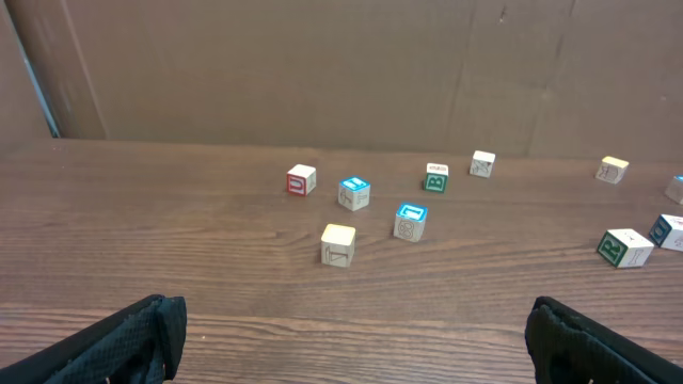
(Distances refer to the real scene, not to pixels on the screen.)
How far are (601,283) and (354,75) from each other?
1.439 ft

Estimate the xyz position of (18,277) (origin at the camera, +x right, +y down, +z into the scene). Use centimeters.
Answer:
(-30.7, 8.1, 32.6)

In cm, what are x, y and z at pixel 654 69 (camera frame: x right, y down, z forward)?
(49.9, -19.7, 54.8)

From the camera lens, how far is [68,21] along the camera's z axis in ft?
1.881

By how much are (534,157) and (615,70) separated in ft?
0.577

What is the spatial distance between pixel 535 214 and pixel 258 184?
0.380 m

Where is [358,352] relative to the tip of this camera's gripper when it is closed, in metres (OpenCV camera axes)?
(0.013, 0.092, 0.176)

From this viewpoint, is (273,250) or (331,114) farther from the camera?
(331,114)

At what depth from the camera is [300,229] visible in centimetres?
40.8

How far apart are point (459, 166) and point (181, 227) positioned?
424 mm

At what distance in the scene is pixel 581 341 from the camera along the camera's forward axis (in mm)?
73

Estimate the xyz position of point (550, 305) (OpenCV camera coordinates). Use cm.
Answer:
(5.1, 2.8, 8.5)

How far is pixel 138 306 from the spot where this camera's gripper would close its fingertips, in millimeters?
50

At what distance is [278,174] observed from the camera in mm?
527

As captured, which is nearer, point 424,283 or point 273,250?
point 424,283

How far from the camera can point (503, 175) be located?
21.79 inches

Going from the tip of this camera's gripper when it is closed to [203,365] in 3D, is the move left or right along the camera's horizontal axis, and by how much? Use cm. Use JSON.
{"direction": "left", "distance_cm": 10.3}

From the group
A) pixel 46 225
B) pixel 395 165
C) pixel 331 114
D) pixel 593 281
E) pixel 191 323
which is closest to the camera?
pixel 191 323

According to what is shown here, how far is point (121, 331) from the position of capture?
7.4 cm

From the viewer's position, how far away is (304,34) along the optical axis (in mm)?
550

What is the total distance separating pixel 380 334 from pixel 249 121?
0.470 m

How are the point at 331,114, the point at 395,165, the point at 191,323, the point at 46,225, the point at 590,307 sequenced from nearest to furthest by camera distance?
the point at 191,323 → the point at 590,307 → the point at 46,225 → the point at 395,165 → the point at 331,114

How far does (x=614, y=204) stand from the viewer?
1.589 feet

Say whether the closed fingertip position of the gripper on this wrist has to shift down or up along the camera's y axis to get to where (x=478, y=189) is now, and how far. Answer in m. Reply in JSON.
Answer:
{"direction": "up", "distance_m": 0.039}

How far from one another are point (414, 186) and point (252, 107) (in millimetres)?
321

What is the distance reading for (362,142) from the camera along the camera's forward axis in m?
0.634
